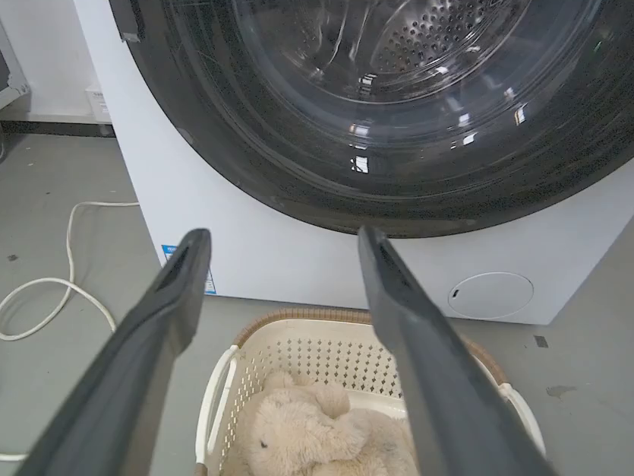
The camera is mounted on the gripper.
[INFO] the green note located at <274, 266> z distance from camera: Not found
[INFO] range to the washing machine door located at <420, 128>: 40.1 cm
